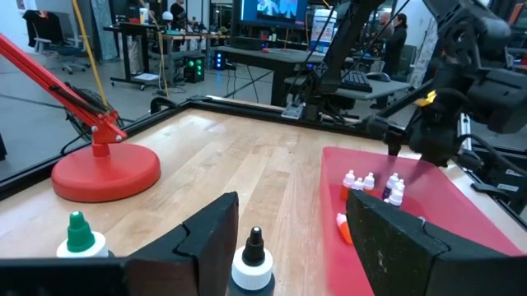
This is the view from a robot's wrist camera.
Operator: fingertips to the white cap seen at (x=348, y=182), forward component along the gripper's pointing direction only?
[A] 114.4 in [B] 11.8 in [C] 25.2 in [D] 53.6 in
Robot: [B] 11.8 in
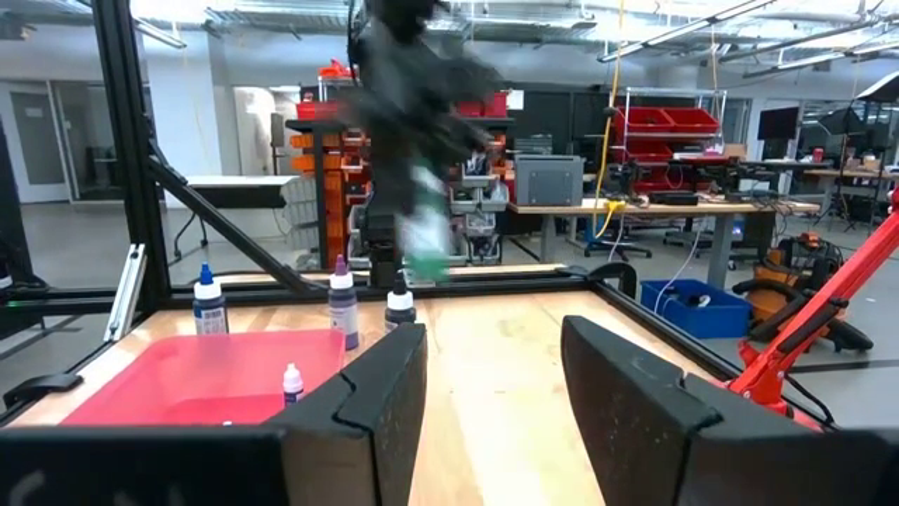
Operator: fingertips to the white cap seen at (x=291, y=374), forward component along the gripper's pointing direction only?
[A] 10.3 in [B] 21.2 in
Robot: [A] 10.3 in
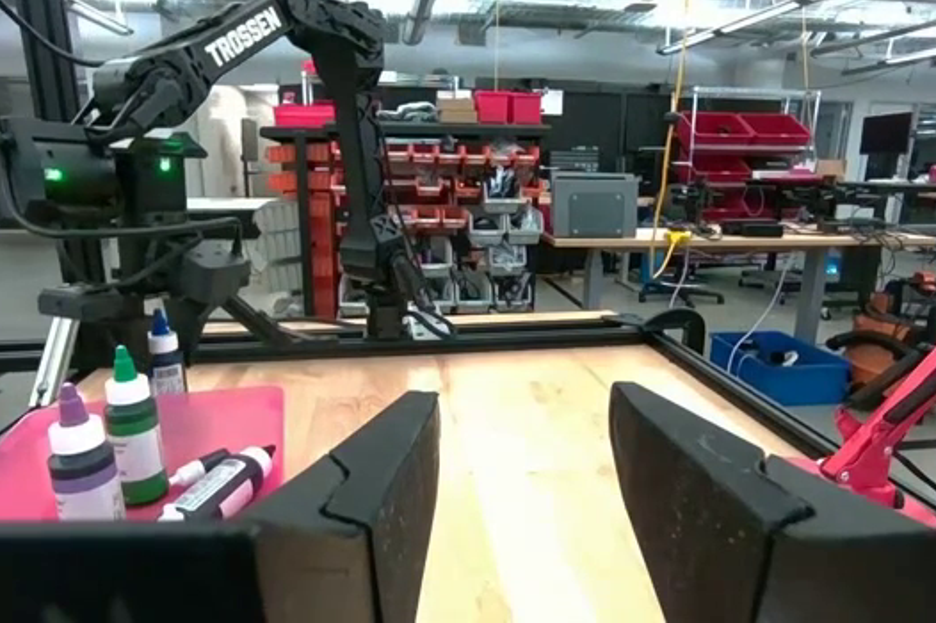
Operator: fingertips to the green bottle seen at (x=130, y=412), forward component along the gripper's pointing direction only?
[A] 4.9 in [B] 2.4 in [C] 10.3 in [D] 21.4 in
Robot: [C] 10.3 in
